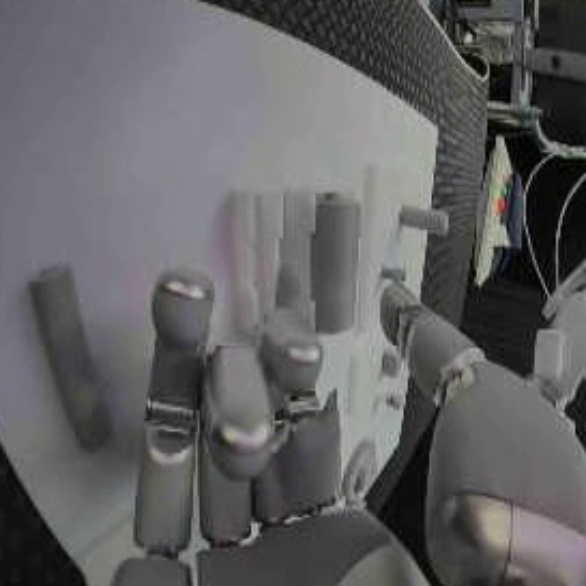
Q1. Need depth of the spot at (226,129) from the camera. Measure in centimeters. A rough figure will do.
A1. I'd say 12 centimeters.

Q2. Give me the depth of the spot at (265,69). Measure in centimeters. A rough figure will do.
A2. 13 centimeters.

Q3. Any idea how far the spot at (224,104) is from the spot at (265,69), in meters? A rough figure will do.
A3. 0.03 meters or so.

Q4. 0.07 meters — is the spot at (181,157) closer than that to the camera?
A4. No.

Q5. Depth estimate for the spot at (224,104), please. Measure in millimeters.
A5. Estimated at 119 millimeters.

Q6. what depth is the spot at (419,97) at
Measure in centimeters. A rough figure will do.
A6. Around 26 centimeters.

